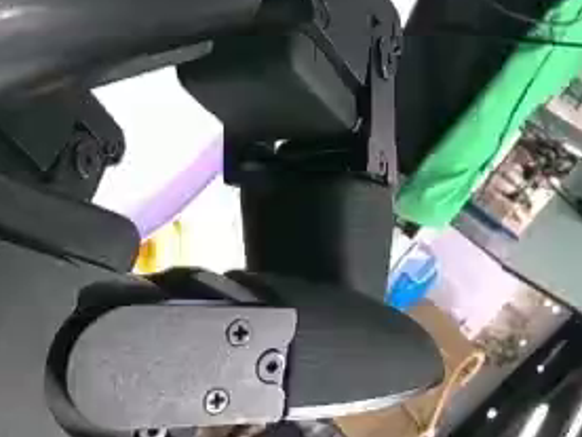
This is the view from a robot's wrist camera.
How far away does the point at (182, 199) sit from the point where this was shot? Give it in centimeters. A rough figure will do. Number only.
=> 44
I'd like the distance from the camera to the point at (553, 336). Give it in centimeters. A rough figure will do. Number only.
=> 540
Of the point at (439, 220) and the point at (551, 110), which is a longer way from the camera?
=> point at (551, 110)
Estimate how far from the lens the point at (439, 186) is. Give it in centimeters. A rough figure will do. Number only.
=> 105
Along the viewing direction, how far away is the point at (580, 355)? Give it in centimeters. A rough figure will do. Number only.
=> 513
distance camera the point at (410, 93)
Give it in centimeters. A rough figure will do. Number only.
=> 101
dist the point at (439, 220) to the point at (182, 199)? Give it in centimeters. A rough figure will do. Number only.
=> 71
